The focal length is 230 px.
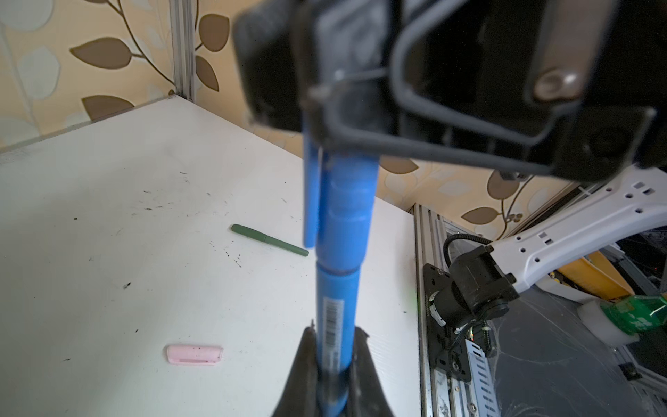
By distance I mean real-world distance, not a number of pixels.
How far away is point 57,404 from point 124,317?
77 millimetres

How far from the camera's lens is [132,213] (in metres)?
0.358

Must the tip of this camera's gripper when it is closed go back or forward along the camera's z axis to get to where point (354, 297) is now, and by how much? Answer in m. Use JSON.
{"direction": "back", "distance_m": 0.037}

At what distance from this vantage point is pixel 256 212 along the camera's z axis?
0.446 metres

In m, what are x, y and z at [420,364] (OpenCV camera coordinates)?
(0.139, 0.232, 0.370)

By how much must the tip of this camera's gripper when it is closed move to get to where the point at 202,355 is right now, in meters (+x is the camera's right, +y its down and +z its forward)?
(-0.153, 0.111, 0.178)

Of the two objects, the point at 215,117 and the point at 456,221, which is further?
the point at 456,221

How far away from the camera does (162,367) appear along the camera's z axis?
0.255 meters

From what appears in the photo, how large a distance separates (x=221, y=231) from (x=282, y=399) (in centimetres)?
37.5

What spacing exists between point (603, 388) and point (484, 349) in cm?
28.5

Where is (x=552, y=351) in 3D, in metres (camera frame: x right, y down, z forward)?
(0.454, 0.278, 0.481)

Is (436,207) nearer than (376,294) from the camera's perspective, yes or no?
No

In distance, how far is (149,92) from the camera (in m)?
0.567

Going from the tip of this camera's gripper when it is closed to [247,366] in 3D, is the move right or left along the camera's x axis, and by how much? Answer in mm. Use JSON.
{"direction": "left", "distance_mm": 104}

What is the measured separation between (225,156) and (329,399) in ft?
1.741

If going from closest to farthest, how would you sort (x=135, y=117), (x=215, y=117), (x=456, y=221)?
(x=135, y=117) → (x=215, y=117) → (x=456, y=221)

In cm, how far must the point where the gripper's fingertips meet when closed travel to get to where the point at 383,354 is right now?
31.3

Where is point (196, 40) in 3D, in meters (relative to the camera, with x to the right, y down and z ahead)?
(-0.350, -0.399, 0.593)

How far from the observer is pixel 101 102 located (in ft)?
1.560

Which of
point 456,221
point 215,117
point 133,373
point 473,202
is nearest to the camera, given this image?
point 133,373

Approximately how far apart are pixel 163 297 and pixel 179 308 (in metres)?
0.025

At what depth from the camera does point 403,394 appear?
32.7 centimetres

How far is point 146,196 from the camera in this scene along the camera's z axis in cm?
38.6

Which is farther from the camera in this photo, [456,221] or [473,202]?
[456,221]

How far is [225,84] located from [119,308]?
0.562m

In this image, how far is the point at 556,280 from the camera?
592mm

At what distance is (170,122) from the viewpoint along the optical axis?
530 mm
